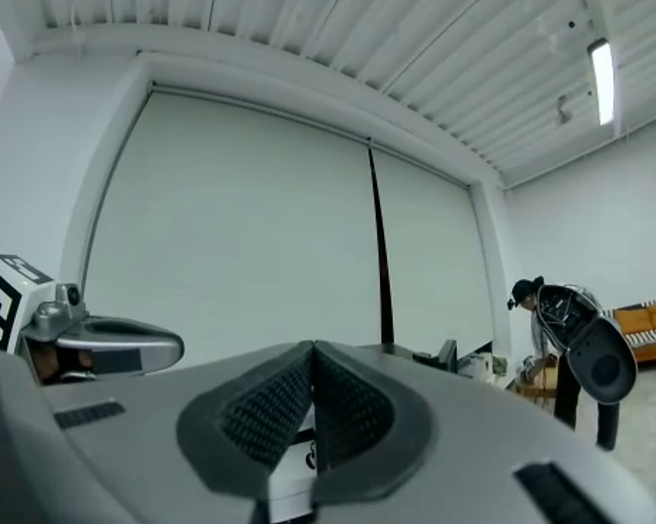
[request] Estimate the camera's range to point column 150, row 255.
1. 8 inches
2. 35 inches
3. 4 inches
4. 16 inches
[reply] 2
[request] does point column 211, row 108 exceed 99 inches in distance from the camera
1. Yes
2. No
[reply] 2
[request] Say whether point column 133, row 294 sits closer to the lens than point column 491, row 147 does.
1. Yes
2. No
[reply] 1
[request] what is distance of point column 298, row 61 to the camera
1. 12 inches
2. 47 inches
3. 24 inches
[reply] 2
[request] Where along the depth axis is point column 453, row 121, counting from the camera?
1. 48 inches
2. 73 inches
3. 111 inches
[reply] 2
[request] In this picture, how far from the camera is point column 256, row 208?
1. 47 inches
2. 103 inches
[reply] 1
